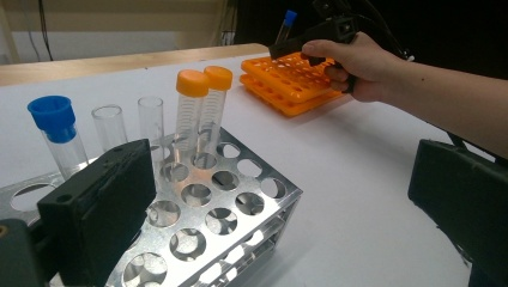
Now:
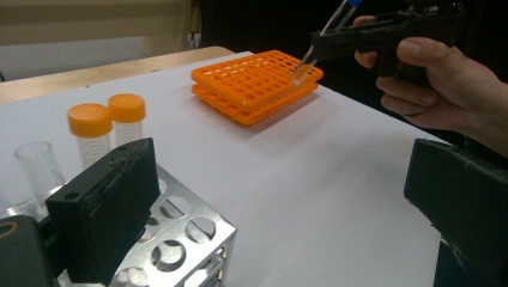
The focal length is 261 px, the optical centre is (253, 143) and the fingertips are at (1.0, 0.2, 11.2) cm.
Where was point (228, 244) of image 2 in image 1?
[289, 208]
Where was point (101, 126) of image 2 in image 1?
[201, 88]
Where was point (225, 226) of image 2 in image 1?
[291, 189]
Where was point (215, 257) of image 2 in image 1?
[275, 219]
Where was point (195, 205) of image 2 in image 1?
[264, 169]
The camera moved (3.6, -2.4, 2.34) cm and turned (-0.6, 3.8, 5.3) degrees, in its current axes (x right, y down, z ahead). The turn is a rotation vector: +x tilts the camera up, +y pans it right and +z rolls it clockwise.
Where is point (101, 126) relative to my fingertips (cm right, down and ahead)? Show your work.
Same point in image 1: (201, 88)
Lens distortion: small
Corrected for the turn = (201, 88) rotated by (0.6, -3.8, -5.3) degrees = (178, 90)
Shift in x = 178 - 101 = 77 px
Pixels from centre = 178 - 253 = -75 px
Depth = (focal length · move right - pixels from centre · move ahead) / shift = (261 · 3.6 - (-75) · 2.34) / 77 = (939.6 - (-175.5)) / 77 = 1115.1 / 77 = 14.5 cm
Right of the camera = (x - centre x) · depth / focal length = (101 - 253) · 14.5 / 261 = -8.4 cm
Down from the camera = (y - centre y) · depth / focal length = (126 - 143) · 14.5 / 261 = -0.9 cm
From the fingertips = (right, down, depth) - fingertips = (-8.4, -0.9, 14.5) - (1.0, 0.2, 11.2) = (-9.4, -1.1, 3.3) cm
Between the fingers? no
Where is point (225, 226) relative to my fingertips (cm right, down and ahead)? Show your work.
Same point in image 1: (291, 189)
Lens distortion: small
Corrected for the turn = (291, 189) rotated by (0.6, -3.8, -5.3) degrees = (277, 183)
Shift in x = 277 - 225 = 52 px
Pixels from centre = 277 - 253 = 24 px
Depth = (focal length · move right - pixels from centre · move ahead) / shift = (261 · 3.6 - 24 · 2.34) / 52 = (939.6 - 56.16) / 52 = 883.44 / 52 = 17.0 cm
Right of the camera = (x - centre x) · depth / focal length = (225 - 253) · 17.0 / 261 = -1.8 cm
Down from the camera = (y - centre y) · depth / focal length = (226 - 143) · 17.0 / 261 = 5.4 cm
From the fingertips = (right, down, depth) - fingertips = (-1.8, 5.4, 17.0) - (1.0, 0.2, 11.2) = (-2.8, 5.2, 5.8) cm
Between the fingers? no
